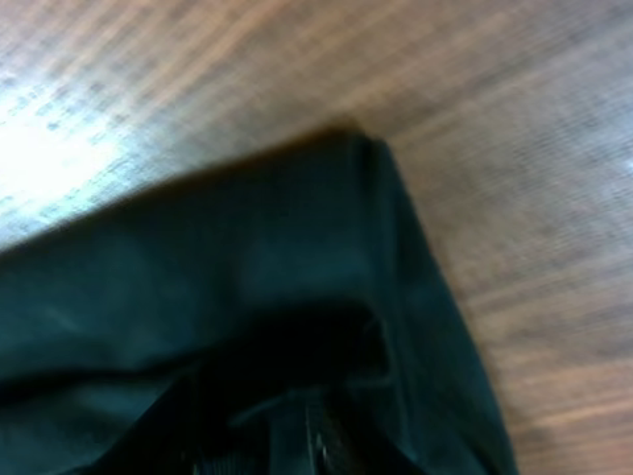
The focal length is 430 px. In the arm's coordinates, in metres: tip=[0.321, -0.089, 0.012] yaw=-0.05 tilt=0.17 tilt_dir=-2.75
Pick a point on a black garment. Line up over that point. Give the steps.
Black garment: at (5, 367)
Going straight down, the gripper lands at: (267, 335)
Gap right in the picture ≈ -0.086 m
Gap up in the picture ≈ -0.028 m
Picture right, in the arm's axes = (cos(yaw), sin(yaw)) = (cos(-0.05), sin(-0.05)) = (0.999, -0.050)
Picture up, in the arm's axes = (-sin(yaw), cos(yaw)) = (0.050, 0.999)
Move = gap right · picture right + gap up · picture up = -0.086 · (0.999, -0.050) + (-0.028) · (0.050, 0.999) = (-0.087, -0.024) m
Target = tip + move = (0.321, -0.089) + (-0.087, -0.024) = (0.234, -0.113) m
Length of the move = √((-0.087)² + (-0.024)²) = 0.090 m
Lined up to begin with (within 0.02 m)? 0.090 ≥ 0.02, so no
